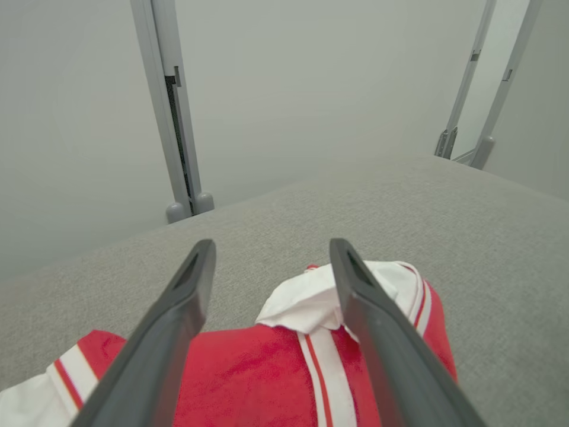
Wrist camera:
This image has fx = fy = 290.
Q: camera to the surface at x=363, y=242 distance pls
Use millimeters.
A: 346
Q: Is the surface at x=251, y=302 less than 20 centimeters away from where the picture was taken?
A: no
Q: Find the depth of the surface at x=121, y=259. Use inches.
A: 12.4
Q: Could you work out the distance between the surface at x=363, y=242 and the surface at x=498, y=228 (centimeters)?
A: 21.8
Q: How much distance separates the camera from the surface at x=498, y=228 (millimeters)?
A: 407
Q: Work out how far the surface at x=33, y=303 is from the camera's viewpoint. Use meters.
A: 0.257
